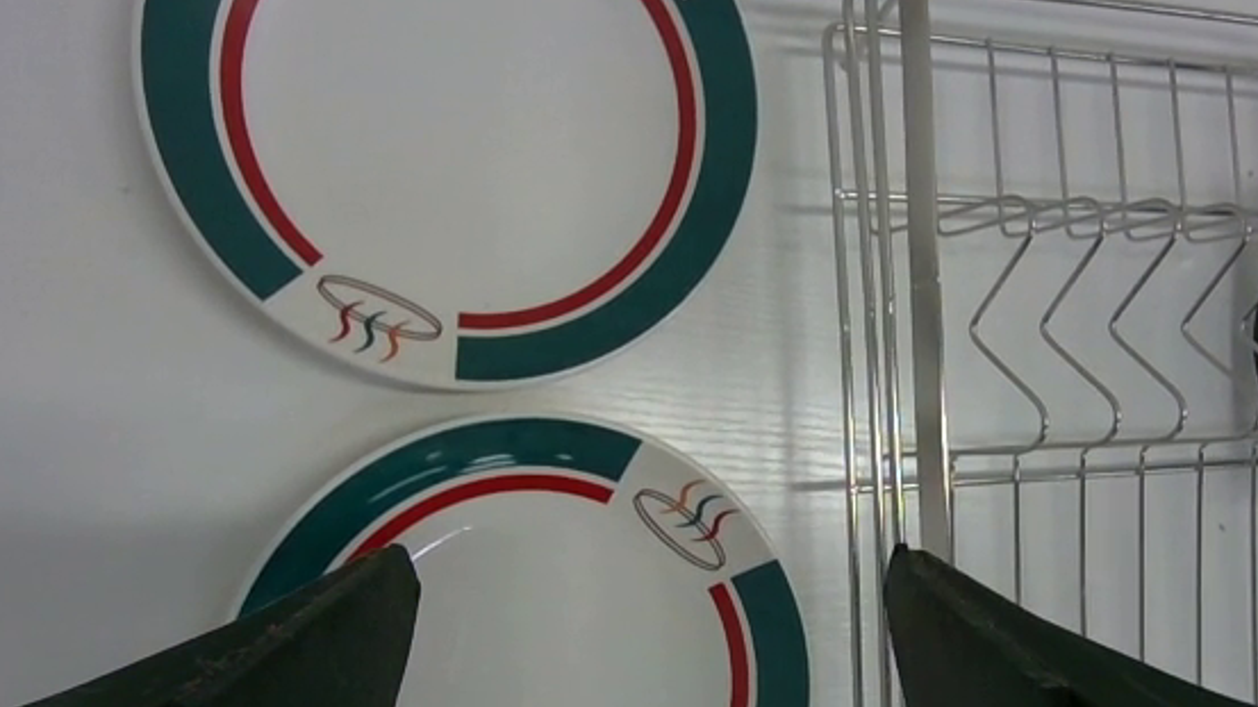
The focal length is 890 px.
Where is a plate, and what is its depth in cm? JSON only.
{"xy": [453, 137], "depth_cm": 30.5}
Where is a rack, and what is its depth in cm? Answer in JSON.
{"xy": [1074, 171], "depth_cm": 38.2}
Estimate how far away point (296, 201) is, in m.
0.287
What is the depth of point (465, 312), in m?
0.303
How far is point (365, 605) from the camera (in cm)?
12.8
